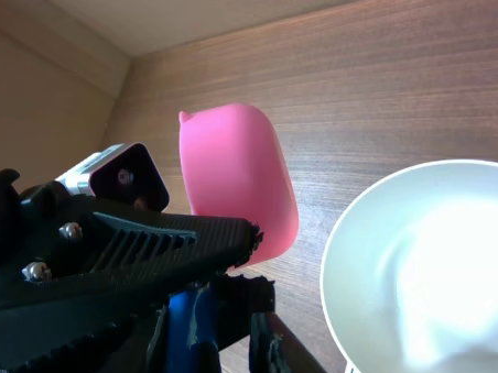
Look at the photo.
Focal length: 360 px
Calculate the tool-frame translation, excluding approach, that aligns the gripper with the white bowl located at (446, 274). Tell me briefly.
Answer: Move 185 mm to the right and 103 mm down.
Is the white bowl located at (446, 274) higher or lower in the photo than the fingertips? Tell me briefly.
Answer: In the photo, the white bowl located at (446, 274) appears higher than the fingertips.
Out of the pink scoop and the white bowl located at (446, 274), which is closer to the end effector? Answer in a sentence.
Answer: Of the pink scoop and the white bowl, the one the claw is nearest to is the pink scoop.
